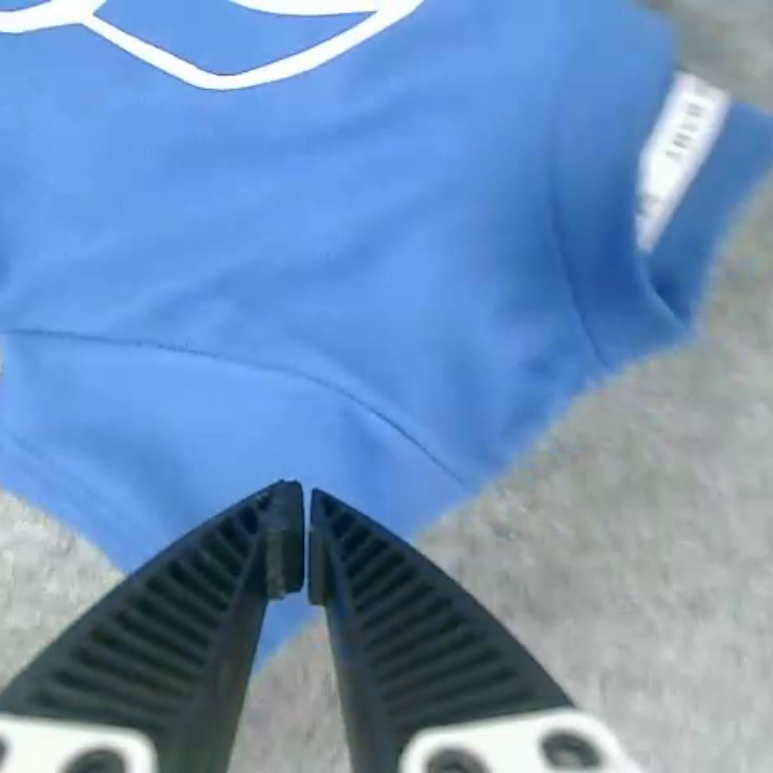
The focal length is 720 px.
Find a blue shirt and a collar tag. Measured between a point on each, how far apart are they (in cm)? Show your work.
Blue shirt: at (290, 243), depth ≈ 19.9 cm
Collar tag: at (667, 144), depth ≈ 18.8 cm
Difference in the image plane ≈ 10.1 cm
Depth difference = 19.9 − 18.8 = 1.1 cm
Distance = √(difference in the image plane² + depth difference²) = √(10.1² + 1.1²) = 10.2 cm
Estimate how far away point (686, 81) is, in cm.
18.2
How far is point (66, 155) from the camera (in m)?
0.189
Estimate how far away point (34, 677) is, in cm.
8.3
